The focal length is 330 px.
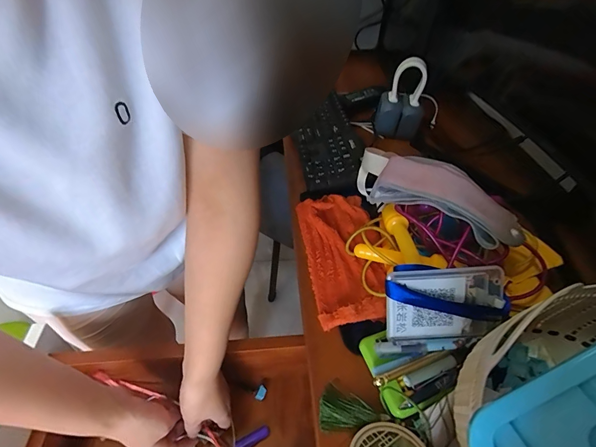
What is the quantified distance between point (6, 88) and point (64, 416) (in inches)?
11.65

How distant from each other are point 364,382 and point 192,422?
22.0 cm

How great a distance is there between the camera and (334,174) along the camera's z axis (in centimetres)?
62.1

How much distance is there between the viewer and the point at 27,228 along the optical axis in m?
0.22

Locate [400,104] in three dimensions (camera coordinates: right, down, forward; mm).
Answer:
(234, -273, 753)

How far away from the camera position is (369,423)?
1.149ft

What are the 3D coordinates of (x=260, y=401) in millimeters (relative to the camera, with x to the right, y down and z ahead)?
(-59, 282, 520)

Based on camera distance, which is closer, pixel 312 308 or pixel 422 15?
pixel 312 308

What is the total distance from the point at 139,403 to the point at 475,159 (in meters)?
0.80

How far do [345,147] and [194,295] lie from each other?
452 millimetres

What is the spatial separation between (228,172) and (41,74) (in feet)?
0.48

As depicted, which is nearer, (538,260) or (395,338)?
(395,338)

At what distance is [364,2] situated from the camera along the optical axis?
107.2 cm

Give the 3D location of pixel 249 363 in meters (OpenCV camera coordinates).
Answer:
(-0.073, 0.210, 0.491)

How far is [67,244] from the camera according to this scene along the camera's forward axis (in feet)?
0.83

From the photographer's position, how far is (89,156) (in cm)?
20.8

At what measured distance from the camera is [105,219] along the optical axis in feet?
0.83

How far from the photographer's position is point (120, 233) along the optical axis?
0.905 ft

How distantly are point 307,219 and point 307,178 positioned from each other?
102 mm

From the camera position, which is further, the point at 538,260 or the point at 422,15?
the point at 422,15

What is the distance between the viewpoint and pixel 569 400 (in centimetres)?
19.3

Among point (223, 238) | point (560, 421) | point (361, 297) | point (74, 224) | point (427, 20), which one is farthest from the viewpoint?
point (427, 20)

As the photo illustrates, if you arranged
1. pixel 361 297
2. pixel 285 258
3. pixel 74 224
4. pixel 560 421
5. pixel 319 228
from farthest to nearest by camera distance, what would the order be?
1. pixel 285 258
2. pixel 319 228
3. pixel 361 297
4. pixel 74 224
5. pixel 560 421
